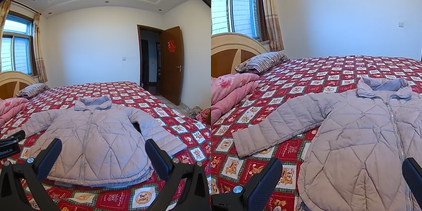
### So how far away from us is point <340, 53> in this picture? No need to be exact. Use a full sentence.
The distance between the camera and point <340, 53> comes out to 8 ft.

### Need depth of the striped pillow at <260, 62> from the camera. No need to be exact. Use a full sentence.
In this image, the depth of the striped pillow at <260, 62> is roughly 4 ft.

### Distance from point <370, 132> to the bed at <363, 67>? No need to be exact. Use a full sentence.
The segment joining the bed at <363, 67> and point <370, 132> has a length of 3 ft.

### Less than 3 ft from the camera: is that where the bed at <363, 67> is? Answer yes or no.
no

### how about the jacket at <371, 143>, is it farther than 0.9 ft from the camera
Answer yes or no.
yes

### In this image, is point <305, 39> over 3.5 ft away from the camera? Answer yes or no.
yes

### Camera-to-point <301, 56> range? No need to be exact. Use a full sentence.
Along the camera's viewing axis, point <301, 56> is 8 ft out.

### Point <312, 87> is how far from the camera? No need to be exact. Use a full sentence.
Seen from the camera, point <312, 87> lies at a depth of 3 ft.

